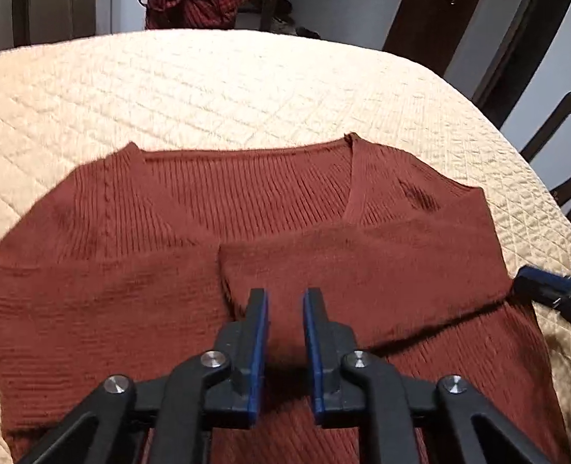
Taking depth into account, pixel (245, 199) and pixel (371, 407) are 0.17 m apart.
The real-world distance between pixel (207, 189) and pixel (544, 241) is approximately 0.37 m.
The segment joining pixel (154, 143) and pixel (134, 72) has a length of 0.14 m.
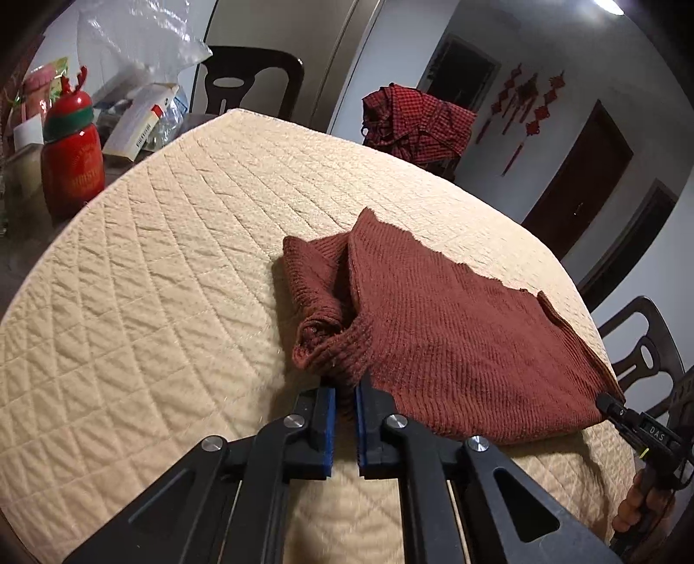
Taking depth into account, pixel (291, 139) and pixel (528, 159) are 2.50 m apart.
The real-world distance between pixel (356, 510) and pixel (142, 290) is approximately 0.18 m.
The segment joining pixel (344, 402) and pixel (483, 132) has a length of 3.44 m.
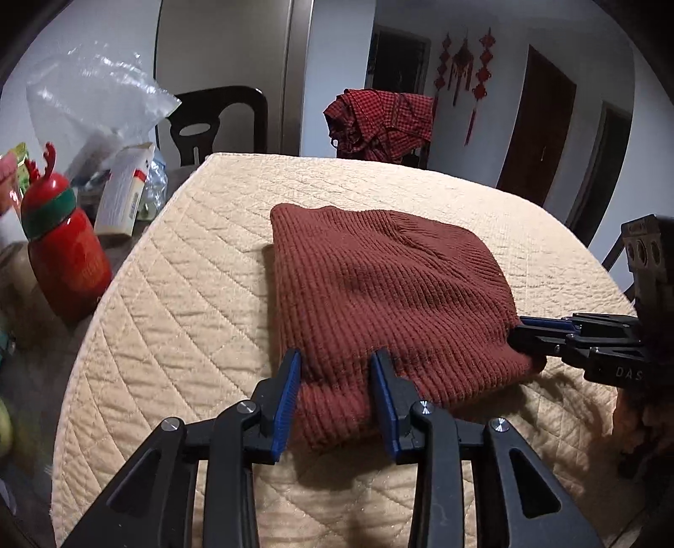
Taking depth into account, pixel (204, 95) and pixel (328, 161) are 0.42 m apart.
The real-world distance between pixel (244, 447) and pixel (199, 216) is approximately 0.29 m.
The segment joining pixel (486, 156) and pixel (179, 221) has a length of 2.64 m.
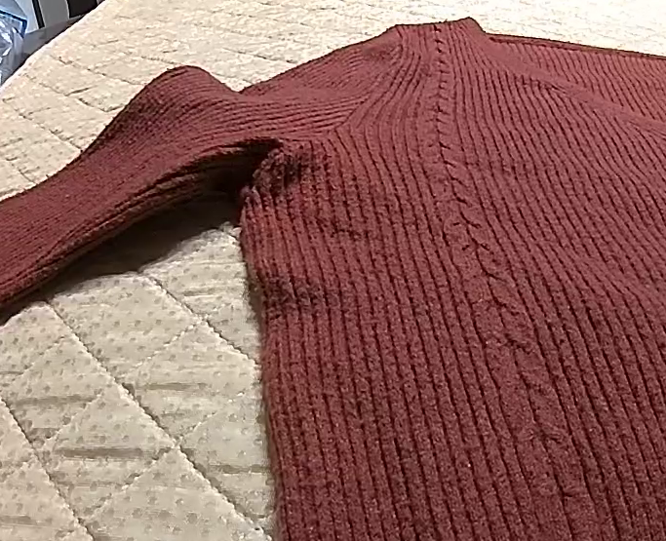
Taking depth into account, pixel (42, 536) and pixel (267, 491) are 0.06 m apart.
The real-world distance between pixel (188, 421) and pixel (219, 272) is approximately 0.06 m.
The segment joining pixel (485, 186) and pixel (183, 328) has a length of 0.10 m.
